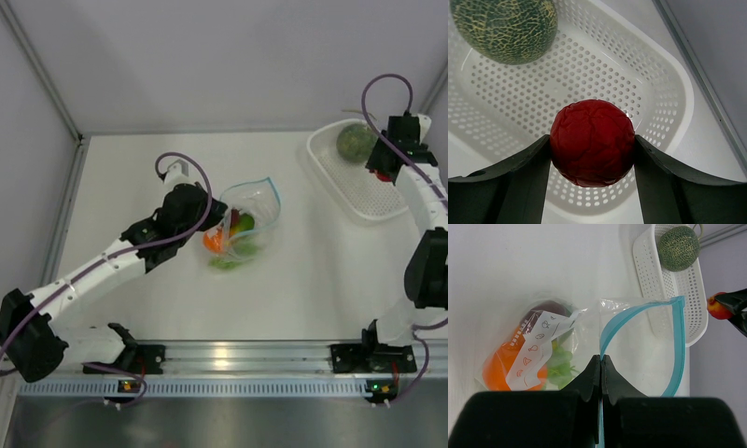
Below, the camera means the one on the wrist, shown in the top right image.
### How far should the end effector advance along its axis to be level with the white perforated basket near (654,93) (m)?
0.130

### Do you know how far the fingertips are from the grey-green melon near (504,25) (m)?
0.153

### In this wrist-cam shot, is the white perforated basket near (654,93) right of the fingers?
Yes.

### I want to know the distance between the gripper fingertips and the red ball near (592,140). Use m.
0.036

